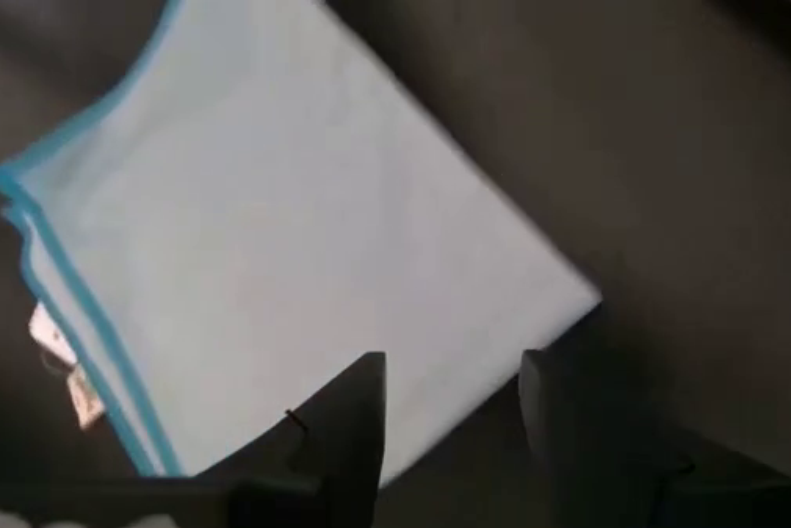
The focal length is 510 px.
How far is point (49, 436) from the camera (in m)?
0.241
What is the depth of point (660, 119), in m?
0.162
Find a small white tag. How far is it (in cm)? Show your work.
Position in the image: (90, 406)
Endpoints: (76, 366), (93, 420)
Size in the image = sqrt((93 - 76)^2 + (420 - 366)^2) = 57 px
Actual size ≈ 2.7 cm
Depth = focal length * actual size / size in the image = 510 * 2.7 / 57 = 24.2 cm
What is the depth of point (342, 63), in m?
0.202
